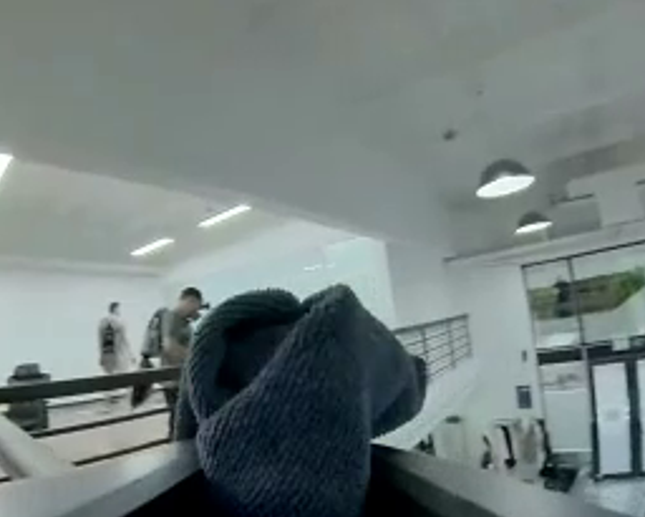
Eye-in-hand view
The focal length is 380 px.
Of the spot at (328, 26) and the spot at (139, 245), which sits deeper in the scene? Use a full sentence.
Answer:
Of the spot at (328, 26) and the spot at (139, 245), the one farther from the camera is the spot at (139, 245).
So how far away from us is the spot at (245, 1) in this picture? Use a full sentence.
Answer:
From the viewpoint of this photo, the spot at (245, 1) is 8.1 ft away.
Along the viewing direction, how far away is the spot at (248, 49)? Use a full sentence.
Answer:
The spot at (248, 49) has a depth from the camera of 9.3 ft.
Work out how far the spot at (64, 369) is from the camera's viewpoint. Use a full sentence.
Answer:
Measured from the camera, the spot at (64, 369) is 19.1 ft away.
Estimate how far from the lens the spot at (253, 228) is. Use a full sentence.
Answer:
Measured from the camera, the spot at (253, 228) is 20.0 ft away.
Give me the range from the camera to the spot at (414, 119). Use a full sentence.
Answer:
The estimated depth of the spot at (414, 119) from the camera is 13.9 ft.
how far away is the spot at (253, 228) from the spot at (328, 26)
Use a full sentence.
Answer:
From the spot at (328, 26) to the spot at (253, 228) it is 12.3 ft.
